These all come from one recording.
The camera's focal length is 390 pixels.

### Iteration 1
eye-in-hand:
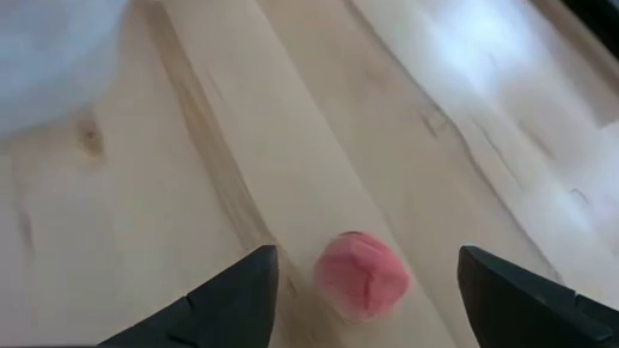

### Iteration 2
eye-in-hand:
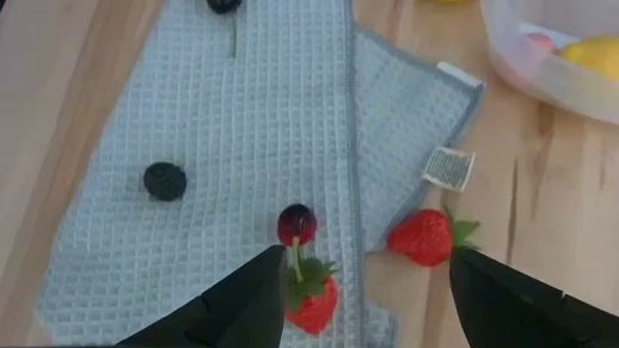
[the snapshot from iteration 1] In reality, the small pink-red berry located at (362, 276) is 3 centimetres wide.
